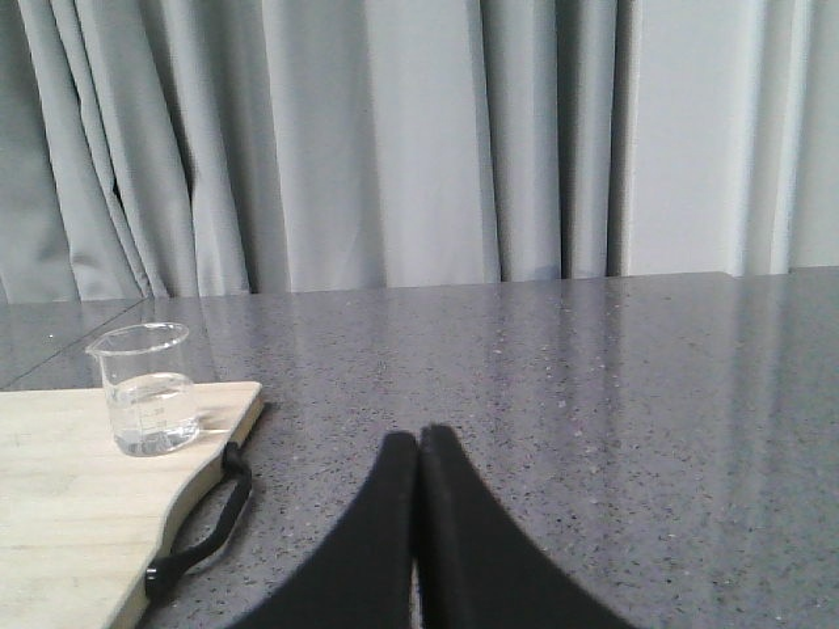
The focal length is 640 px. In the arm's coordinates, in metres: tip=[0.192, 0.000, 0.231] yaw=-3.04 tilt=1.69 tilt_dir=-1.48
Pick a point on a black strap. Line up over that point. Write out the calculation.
Black strap: pixel (232, 509)
Spot straight below the gripper: below the image
Offset right in the image ~ -0.101 m
Offset up in the image ~ 0.169 m
Image right, in the arm's axes = (cos(yaw), sin(yaw)) = (cos(-3.04), sin(-3.04)) = (-0.995, -0.101)
Image up, in the arm's axes = (-sin(yaw), cos(yaw)) = (0.101, -0.995)
Move = offset right * image right + offset up * image up = -0.101 * (-0.995, -0.101) + 0.169 * (0.101, -0.995) = (0.118, -0.158) m
New position = tip + move = (0.192, 0.000) + (0.118, -0.158) = (0.310, -0.158) m
Distance to move = sqrt(0.118**2 + (-0.158)**2) = 0.197 m
Lined up already (within 0.02 m)? 0.197 >= 0.02, so no
